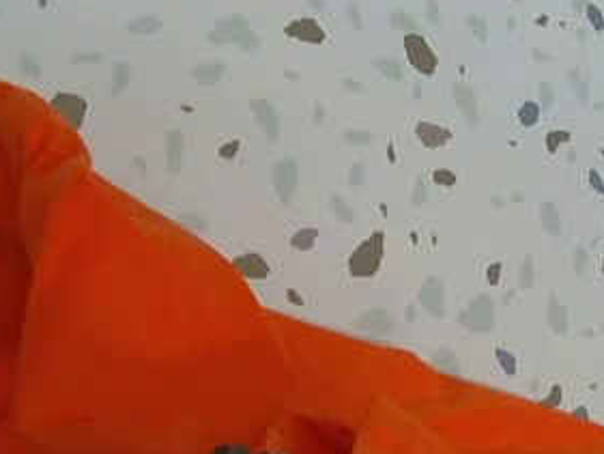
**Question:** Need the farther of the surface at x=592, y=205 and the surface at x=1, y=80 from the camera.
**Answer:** the surface at x=592, y=205

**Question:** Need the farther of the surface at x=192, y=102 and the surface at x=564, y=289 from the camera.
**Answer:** the surface at x=564, y=289

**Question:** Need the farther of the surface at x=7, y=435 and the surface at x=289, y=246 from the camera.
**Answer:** the surface at x=289, y=246

